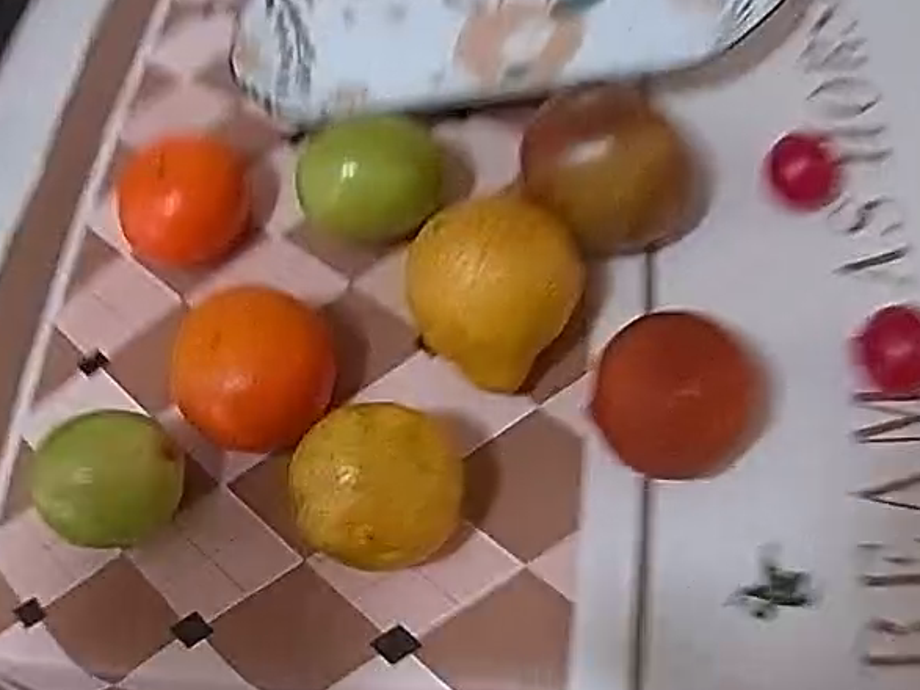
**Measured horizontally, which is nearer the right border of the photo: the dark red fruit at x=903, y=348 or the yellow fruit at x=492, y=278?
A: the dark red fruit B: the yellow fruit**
A

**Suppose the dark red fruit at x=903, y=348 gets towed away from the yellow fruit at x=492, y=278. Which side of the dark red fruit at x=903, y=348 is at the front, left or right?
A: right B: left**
A

